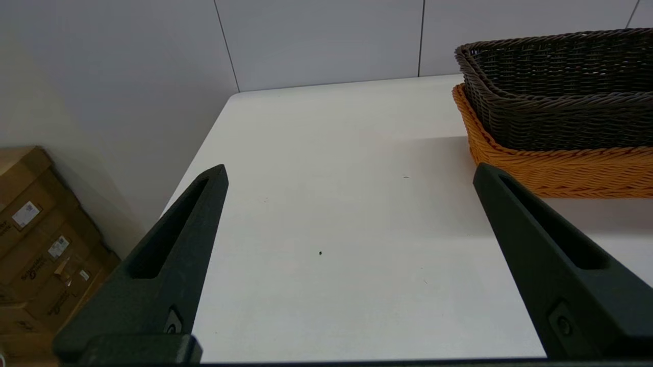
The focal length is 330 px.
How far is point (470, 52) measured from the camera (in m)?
0.419

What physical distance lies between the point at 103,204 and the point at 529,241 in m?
1.223

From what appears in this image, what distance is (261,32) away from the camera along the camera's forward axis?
2.144 ft

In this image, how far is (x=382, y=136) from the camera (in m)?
0.539

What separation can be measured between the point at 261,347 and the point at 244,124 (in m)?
0.427

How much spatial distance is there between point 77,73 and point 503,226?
90.0cm

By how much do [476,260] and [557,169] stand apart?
0.128 metres

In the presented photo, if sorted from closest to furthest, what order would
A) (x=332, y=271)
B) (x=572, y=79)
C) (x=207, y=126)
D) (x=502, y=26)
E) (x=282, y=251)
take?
(x=332, y=271)
(x=282, y=251)
(x=572, y=79)
(x=502, y=26)
(x=207, y=126)

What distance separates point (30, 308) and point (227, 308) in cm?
92.7

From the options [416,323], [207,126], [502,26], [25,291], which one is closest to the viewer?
[416,323]

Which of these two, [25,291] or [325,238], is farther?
[25,291]

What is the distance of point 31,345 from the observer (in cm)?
98.3

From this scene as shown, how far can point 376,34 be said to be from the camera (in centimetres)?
65.6

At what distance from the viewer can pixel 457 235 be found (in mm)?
372

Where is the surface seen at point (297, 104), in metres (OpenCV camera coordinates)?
(-0.067, -0.166, 0.656)

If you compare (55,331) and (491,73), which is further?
(55,331)

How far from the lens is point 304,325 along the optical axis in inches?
12.05

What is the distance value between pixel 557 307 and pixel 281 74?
2.321 ft

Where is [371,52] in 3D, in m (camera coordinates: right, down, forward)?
(0.082, -0.281, 0.679)

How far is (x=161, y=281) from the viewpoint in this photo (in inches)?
2.80

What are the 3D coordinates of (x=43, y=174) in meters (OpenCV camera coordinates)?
(-0.798, -0.039, 0.903)

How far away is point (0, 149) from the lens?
0.898 m

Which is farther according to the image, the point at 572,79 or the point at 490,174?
the point at 572,79
